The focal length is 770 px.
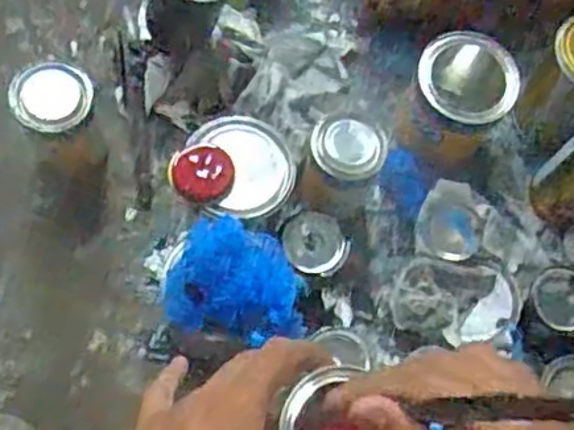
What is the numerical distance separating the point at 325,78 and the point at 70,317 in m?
0.39

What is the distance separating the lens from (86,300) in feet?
2.63

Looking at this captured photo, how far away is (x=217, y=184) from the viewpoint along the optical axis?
0.71 m

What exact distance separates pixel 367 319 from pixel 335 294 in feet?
0.20

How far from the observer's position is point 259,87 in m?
0.82

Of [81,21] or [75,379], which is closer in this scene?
[75,379]

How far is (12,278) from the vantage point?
31.56 inches

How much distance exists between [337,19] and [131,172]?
323mm

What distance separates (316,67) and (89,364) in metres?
0.42

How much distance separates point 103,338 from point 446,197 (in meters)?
0.38

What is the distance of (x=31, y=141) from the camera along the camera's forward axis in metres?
0.84

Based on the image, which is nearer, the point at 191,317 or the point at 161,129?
the point at 191,317

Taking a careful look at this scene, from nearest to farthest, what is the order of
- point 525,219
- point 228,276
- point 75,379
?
point 228,276, point 75,379, point 525,219

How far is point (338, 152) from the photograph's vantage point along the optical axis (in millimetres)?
747

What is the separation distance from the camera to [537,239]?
85.6 centimetres

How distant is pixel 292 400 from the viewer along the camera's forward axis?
1.360ft

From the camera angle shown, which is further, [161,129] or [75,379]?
[161,129]

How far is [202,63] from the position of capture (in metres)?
0.88

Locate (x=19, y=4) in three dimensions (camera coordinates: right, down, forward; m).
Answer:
(-0.307, -0.242, 0.901)

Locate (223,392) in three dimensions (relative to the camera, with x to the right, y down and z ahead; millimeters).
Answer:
(-32, 90, 393)

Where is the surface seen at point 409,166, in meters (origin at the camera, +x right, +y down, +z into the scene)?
(0.132, -0.052, 0.826)

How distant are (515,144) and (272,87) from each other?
0.29 m

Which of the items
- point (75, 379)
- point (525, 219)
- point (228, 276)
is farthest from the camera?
point (525, 219)
